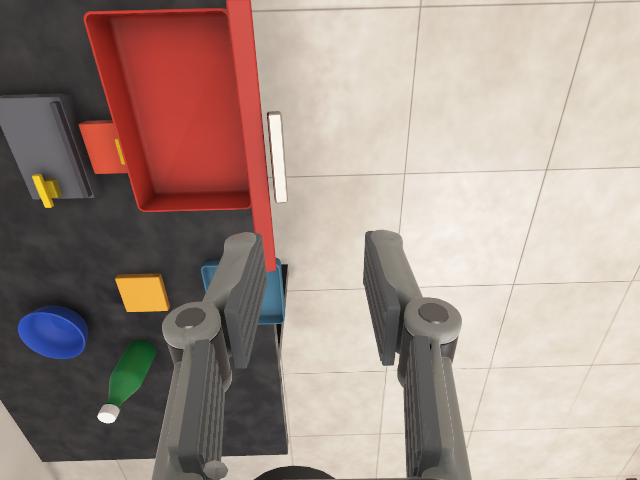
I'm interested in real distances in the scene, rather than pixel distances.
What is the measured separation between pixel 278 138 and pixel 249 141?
2.6 centimetres

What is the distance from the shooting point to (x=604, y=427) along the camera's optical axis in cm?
207.5

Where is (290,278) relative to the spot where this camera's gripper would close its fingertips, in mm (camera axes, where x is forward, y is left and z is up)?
(1403, 119, -143)

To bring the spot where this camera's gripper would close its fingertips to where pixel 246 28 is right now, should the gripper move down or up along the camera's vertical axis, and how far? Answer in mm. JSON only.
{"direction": "up", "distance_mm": 173}

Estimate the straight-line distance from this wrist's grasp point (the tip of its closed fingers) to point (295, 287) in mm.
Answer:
1441

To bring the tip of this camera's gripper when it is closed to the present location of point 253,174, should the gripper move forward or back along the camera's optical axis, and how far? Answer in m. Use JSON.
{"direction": "forward", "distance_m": 0.201}

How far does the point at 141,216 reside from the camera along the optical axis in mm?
594

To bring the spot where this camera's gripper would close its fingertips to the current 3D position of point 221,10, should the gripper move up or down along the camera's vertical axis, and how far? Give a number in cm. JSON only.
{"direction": "up", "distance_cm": 26.3}

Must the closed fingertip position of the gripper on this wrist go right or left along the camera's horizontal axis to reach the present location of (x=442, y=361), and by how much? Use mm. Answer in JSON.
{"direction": "right", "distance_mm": 33}

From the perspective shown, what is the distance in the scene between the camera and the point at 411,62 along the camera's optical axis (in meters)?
1.147

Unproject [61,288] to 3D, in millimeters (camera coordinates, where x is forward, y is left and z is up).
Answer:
(661, 454, -85)

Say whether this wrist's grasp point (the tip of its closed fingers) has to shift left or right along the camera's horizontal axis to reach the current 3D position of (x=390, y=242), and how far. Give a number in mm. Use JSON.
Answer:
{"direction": "right", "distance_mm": 27}

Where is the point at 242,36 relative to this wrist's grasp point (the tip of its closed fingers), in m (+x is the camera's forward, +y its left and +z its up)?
(0.148, 0.056, 0.168)

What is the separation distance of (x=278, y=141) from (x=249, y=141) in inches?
1.02

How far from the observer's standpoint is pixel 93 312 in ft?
2.260

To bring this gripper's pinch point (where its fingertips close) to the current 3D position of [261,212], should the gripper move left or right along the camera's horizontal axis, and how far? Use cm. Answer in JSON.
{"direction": "left", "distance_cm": 5.3}

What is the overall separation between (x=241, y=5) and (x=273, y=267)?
0.755 ft

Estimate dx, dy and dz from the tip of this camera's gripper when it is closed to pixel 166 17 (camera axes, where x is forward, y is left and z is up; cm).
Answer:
(32.3, 18.5, 28.5)

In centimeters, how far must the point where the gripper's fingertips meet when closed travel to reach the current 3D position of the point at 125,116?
46.8

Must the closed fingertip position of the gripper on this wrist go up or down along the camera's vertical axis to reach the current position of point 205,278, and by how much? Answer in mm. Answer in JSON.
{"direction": "down", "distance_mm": 50}
